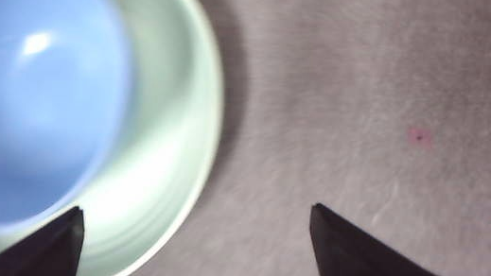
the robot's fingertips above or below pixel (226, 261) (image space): above
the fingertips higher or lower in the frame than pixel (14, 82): lower
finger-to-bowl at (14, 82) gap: 7.5 in
